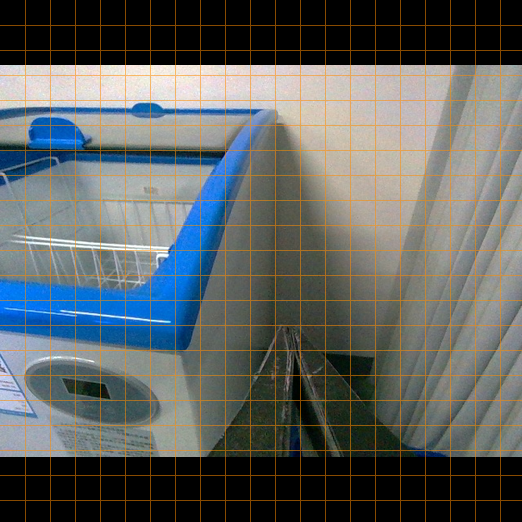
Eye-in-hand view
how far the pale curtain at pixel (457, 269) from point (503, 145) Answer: 18.2 centimeters
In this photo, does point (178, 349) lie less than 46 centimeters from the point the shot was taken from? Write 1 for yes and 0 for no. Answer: 1
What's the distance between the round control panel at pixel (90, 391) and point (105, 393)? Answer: 1.2 centimeters
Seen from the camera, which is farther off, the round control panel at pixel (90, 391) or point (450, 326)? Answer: point (450, 326)
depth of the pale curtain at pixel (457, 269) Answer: 49.0 centimeters
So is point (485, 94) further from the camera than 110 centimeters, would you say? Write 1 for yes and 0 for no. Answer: 0
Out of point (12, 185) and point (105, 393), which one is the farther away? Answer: point (12, 185)
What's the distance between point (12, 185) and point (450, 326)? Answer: 80.9 centimeters
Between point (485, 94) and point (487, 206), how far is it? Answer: 15.4 centimeters
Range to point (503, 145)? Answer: 39.5 centimeters
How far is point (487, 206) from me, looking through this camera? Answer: 42.6 centimeters
